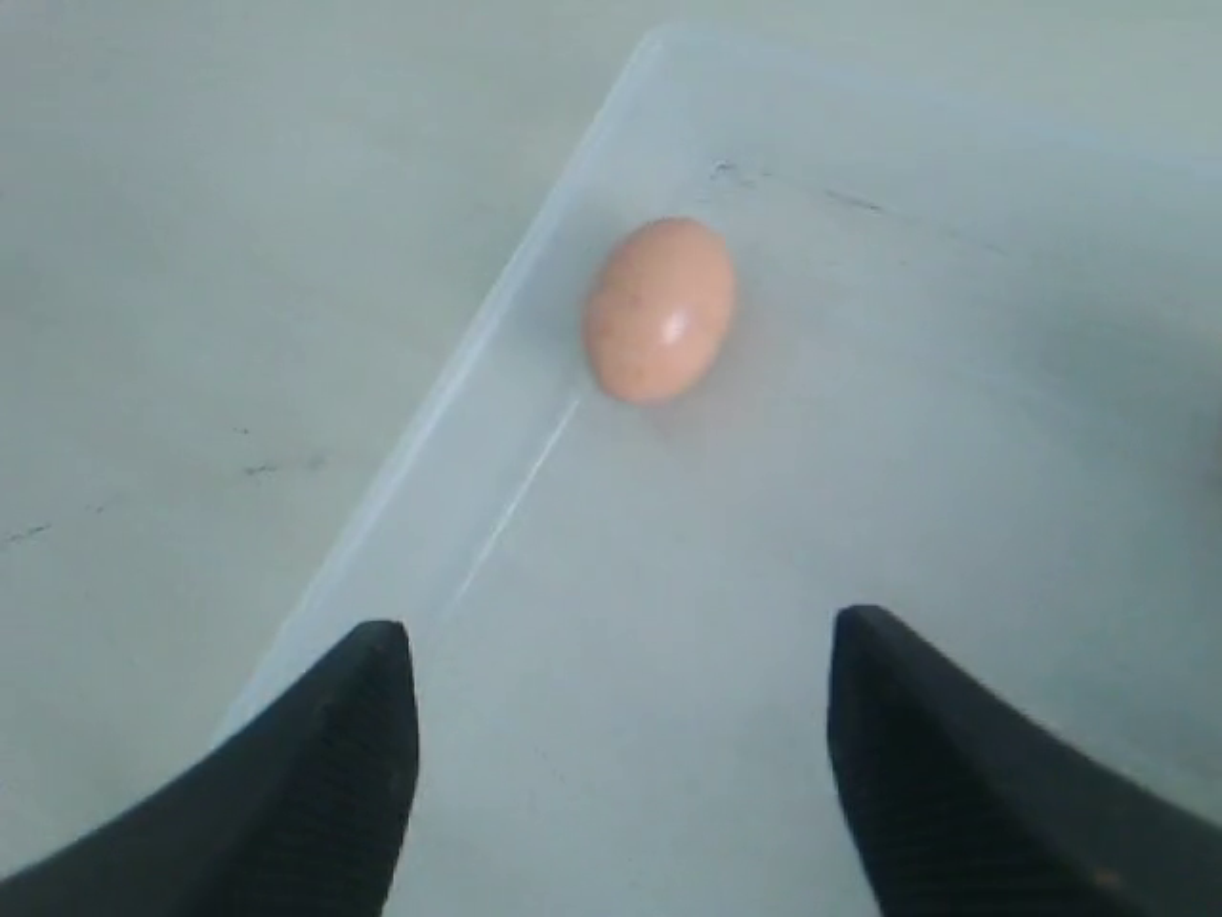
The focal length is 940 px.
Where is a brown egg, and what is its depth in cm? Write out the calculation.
Location: (659, 306)
Edge pixels: (616, 397), (702, 227)
Size in the image = √((702 - 616)² + (397 - 227)²) = 191 px
True size ≈ 5.4 cm
Depth = focal length × true size / size in the image = 940 × 5.4 / 191 = 26.6 cm
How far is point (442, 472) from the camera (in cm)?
32.3
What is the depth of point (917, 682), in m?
0.09
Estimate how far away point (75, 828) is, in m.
0.34
